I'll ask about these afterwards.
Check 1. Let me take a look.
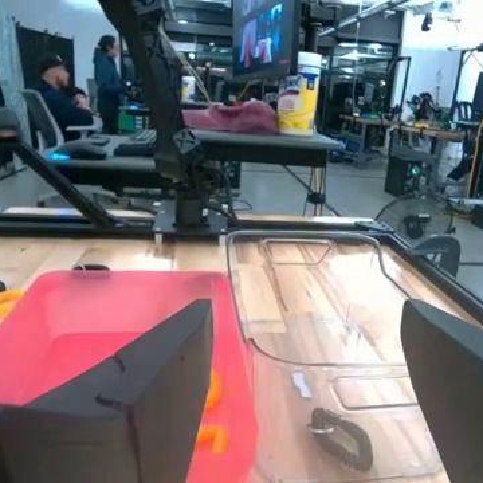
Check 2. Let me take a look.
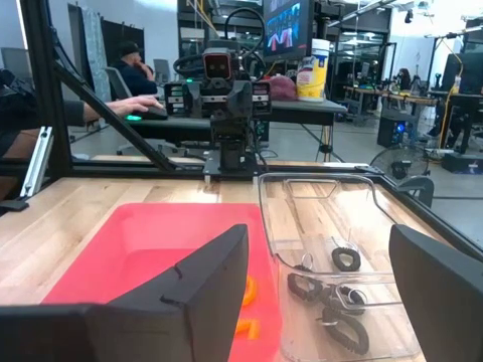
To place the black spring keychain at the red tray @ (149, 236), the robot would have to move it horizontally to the left in the image.
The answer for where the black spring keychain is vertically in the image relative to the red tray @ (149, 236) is down.
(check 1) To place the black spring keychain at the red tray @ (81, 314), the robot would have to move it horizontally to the left in the image.
